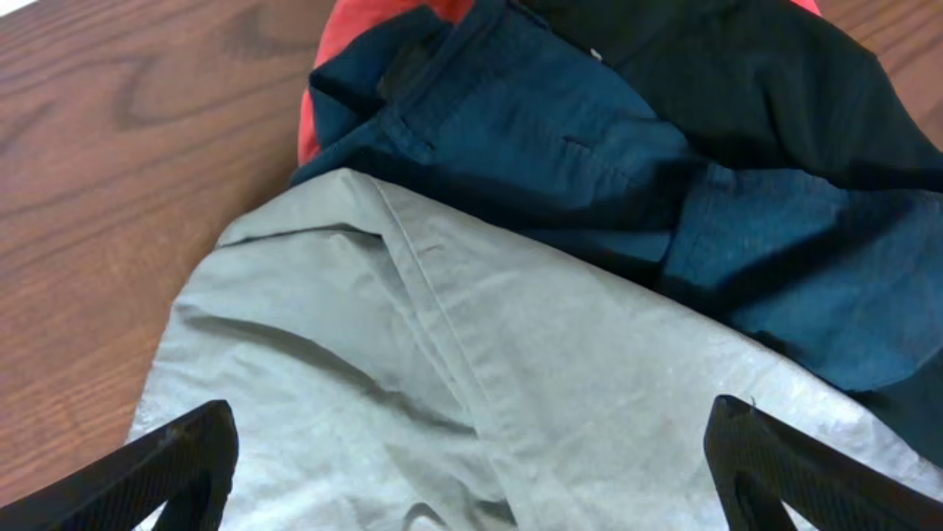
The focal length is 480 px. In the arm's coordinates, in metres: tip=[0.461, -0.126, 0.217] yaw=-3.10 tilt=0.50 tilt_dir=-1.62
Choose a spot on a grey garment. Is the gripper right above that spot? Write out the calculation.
Grey garment: pixel (469, 388)
Where the gripper would land: (454, 356)
Offset right in the picture ≈ 0.007 m
Offset up in the picture ≈ -0.014 m
Picture right, in the arm's axes = (cos(yaw), sin(yaw)) = (cos(-3.10), sin(-3.10)) = (-0.999, -0.042)
Picture up, in the arm's axes = (-sin(yaw), cos(yaw)) = (0.042, -0.999)
Move = offset right * picture right + offset up * picture up = 0.007 * (-0.999, -0.042) + (-0.014) * (0.042, -0.999) = (-0.008, 0.014) m
Target = tip + move = (0.461, -0.126) + (-0.008, 0.014) = (0.453, -0.112) m
Length of the move = sqrt((-0.008)^2 + 0.014^2) = 0.016 m
Lined up (within 0.02 m)? 0.016 < 0.02, so yes
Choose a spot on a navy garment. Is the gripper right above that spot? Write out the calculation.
Navy garment: pixel (473, 111)
Where the gripper would land: (454, 356)
Offset right in the picture ≈ 0.009 m
Offset up in the picture ≈ 0.132 m
Picture right, in the arm's axes = (cos(yaw), sin(yaw)) = (cos(-3.10), sin(-3.10)) = (-0.999, -0.042)
Picture up, in the arm's axes = (-sin(yaw), cos(yaw)) = (0.042, -0.999)
Move = offset right * picture right + offset up * picture up = 0.009 * (-0.999, -0.042) + 0.132 * (0.042, -0.999) = (-0.003, -0.132) m
Target = tip + move = (0.461, -0.126) + (-0.003, -0.132) = (0.458, -0.258) m
Length of the move = sqrt((-0.003)^2 + (-0.132)^2) = 0.132 m
Lined up (within 0.02 m)? 0.132 >= 0.02, so no
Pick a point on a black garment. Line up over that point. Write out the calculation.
Black garment: pixel (771, 89)
Where the gripper would land: (454, 356)
Offset right in the picture ≈ 0.214 m
Offset up in the picture ≈ 0.170 m
Picture right, in the arm's axes = (cos(yaw), sin(yaw)) = (cos(-3.10), sin(-3.10)) = (-0.999, -0.042)
Picture up, in the arm's axes = (-sin(yaw), cos(yaw)) = (0.042, -0.999)
Move = offset right * picture right + offset up * picture up = 0.214 * (-0.999, -0.042) + 0.170 * (0.042, -0.999) = (-0.207, -0.179) m
Target = tip + move = (0.461, -0.126) + (-0.207, -0.179) = (0.254, -0.305) m
Length of the move = sqrt((-0.207)^2 + (-0.179)^2) = 0.274 m
Lined up before moving (within 0.02 m)? 0.274 >= 0.02, so no
